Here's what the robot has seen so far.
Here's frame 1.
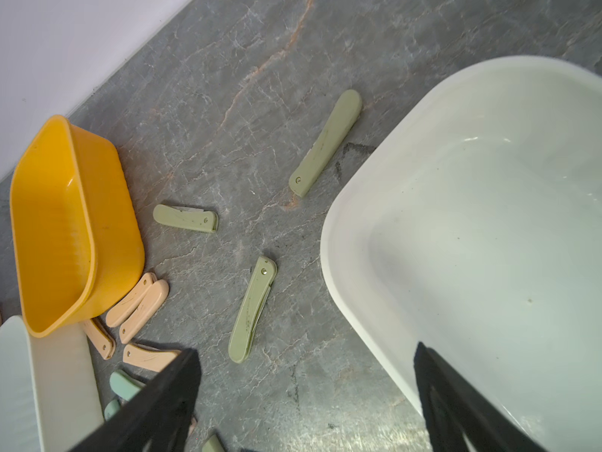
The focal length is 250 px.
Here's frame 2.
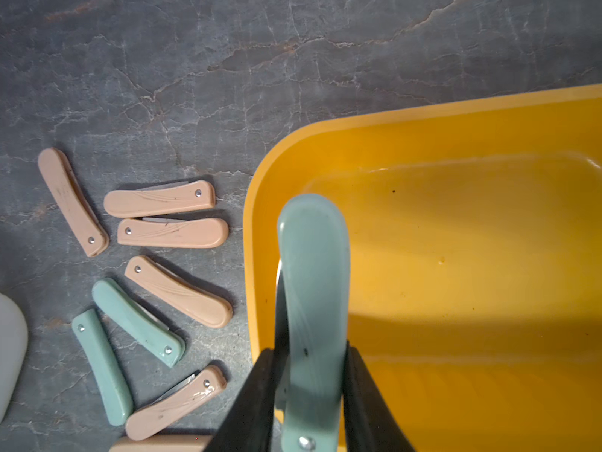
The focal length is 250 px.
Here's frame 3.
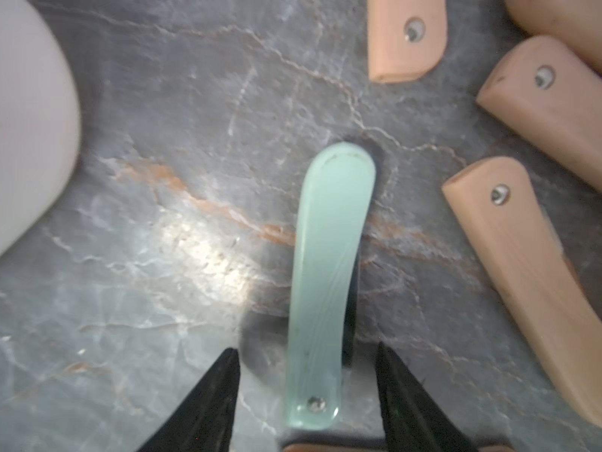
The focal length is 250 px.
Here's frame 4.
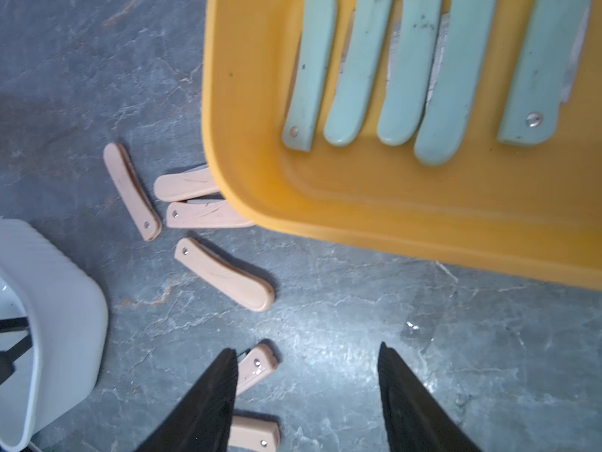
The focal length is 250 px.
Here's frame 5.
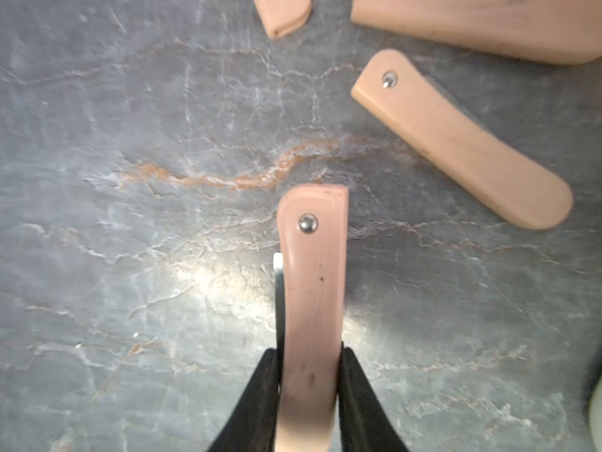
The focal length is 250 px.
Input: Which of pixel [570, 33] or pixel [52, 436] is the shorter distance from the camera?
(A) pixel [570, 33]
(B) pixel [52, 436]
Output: (A)
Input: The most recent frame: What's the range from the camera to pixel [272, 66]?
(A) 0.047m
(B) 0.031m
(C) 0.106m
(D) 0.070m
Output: (C)
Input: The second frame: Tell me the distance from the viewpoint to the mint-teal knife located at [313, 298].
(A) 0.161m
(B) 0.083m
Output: (B)
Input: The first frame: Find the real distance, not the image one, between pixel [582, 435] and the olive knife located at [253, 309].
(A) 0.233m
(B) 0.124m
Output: (A)
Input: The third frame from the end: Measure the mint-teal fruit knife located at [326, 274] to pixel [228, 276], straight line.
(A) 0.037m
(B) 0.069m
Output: (A)
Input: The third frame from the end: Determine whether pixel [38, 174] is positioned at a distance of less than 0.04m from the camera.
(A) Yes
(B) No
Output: (B)
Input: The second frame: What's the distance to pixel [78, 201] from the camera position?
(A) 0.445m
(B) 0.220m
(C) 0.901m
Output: (B)
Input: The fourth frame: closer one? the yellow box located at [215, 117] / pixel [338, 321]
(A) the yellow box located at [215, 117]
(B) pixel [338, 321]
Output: (A)
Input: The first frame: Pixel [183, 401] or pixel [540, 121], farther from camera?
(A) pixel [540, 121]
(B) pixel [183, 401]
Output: (A)
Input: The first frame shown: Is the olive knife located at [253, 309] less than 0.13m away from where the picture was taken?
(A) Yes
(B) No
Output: (B)
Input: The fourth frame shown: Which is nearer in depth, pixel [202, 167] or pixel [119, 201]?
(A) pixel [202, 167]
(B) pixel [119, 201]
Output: (A)
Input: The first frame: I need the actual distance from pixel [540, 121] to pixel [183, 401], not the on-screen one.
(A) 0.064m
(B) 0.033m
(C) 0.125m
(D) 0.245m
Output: (D)
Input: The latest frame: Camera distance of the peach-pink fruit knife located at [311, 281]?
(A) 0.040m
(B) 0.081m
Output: (B)
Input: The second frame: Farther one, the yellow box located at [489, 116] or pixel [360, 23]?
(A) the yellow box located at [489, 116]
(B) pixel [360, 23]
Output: (B)
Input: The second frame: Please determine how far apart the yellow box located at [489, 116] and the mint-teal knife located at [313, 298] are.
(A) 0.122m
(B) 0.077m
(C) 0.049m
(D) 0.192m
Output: (A)
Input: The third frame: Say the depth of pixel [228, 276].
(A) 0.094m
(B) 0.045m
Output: (A)
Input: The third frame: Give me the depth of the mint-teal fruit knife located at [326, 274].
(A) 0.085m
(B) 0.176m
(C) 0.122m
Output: (A)
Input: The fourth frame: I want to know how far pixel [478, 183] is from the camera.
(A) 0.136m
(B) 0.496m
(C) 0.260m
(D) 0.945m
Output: (A)
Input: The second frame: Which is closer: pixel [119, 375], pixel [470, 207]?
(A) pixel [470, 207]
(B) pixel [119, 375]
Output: (A)
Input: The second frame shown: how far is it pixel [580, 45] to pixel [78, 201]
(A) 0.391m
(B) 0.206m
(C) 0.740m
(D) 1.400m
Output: (A)
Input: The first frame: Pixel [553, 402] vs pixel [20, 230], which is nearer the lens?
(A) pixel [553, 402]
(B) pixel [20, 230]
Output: (A)
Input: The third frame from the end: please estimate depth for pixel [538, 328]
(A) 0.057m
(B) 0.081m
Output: (B)
